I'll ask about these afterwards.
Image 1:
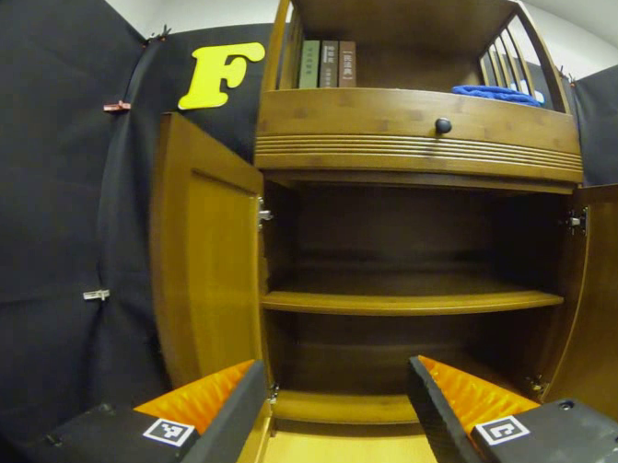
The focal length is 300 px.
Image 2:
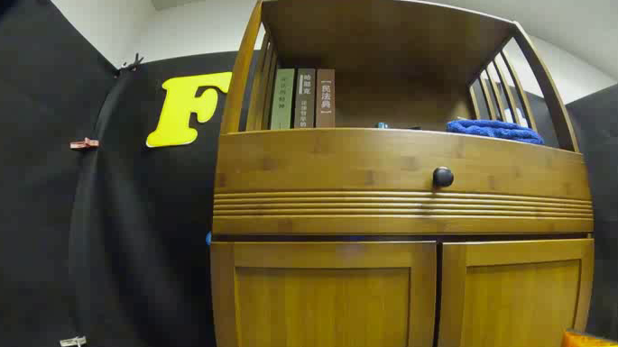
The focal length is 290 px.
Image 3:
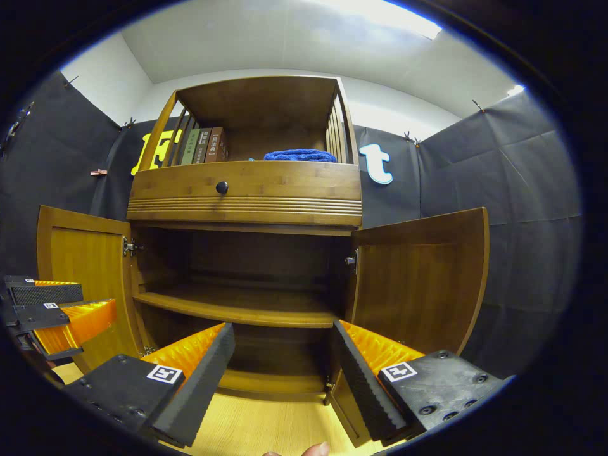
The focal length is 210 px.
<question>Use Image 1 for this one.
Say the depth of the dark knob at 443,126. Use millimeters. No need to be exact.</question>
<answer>374 mm.</answer>
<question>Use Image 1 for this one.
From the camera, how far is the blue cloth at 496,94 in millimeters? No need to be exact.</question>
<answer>441 mm.</answer>
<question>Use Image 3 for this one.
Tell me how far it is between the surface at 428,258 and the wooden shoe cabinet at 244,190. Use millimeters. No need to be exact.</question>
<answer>93 mm.</answer>
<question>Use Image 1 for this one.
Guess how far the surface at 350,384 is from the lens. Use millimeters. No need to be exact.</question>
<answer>638 mm.</answer>
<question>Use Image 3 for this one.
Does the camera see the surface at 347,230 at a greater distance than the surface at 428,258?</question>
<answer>Yes.</answer>
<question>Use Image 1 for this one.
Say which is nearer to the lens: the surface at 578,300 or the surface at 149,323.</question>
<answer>The surface at 578,300.</answer>
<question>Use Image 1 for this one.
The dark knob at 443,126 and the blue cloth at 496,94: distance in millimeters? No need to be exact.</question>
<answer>230 mm.</answer>
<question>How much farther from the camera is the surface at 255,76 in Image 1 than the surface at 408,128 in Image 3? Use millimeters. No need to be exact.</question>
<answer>532 mm.</answer>
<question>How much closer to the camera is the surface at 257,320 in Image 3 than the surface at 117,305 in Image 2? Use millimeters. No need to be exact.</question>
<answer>571 mm.</answer>
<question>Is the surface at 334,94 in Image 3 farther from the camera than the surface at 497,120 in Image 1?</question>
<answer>No.</answer>
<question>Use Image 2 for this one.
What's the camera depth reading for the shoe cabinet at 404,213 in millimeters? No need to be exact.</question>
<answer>330 mm.</answer>
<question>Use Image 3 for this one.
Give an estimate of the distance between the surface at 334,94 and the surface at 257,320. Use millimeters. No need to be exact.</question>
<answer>218 mm.</answer>
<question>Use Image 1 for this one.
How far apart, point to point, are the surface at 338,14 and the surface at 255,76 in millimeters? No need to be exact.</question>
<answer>386 mm.</answer>
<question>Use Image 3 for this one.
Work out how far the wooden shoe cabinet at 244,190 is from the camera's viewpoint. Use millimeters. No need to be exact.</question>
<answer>103 mm.</answer>
